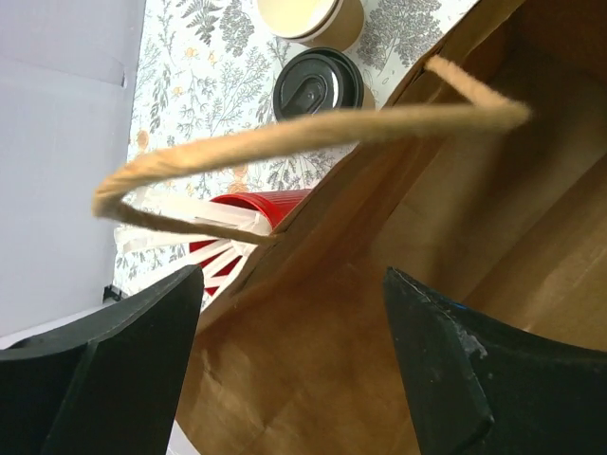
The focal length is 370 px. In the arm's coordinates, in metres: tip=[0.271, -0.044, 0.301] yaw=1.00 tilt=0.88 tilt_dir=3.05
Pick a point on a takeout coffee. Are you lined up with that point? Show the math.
Takeout coffee: pixel (319, 82)
Going straight down, the gripper lands at: (424, 221)
Gap right in the picture ≈ -0.079 m
Gap up in the picture ≈ 0.125 m
Picture right, in the arm's axes = (cos(yaw), sin(yaw)) = (cos(1.00), sin(1.00)) = (0.540, 0.841)
Picture up, in the arm's axes = (-sin(yaw), cos(yaw)) = (-0.841, 0.540)
Move = gap right * picture right + gap up * picture up = -0.079 * (0.540, 0.841) + 0.125 * (-0.841, 0.540) = (-0.148, 0.001) m
Goal = tip + move = (0.271, -0.044) + (-0.148, 0.001) = (0.123, -0.043) m
Distance to move = sqrt((-0.148)^2 + 0.001^2) = 0.148 m
Lined up (within 0.02 m)? 0.148 >= 0.02, so no
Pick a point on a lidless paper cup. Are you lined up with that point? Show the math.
Lidless paper cup: pixel (301, 14)
Going straight down, the gripper lands at: (424, 221)
Gap right in the picture ≈ -0.097 m
Gap up in the picture ≈ 0.187 m
Picture right, in the arm's axes = (cos(yaw), sin(yaw)) = (cos(1.00), sin(1.00)) = (0.540, 0.841)
Picture up, in the arm's axes = (-sin(yaw), cos(yaw)) = (-0.841, 0.540)
Move = gap right * picture right + gap up * picture up = -0.097 * (0.540, 0.841) + 0.187 * (-0.841, 0.540) = (-0.210, 0.019) m
Goal = tip + move = (0.271, -0.044) + (-0.210, 0.019) = (0.061, -0.025) m
Distance to move = sqrt((-0.210)^2 + 0.019^2) = 0.211 m
Lined up (within 0.02 m)? 0.211 >= 0.02, so no
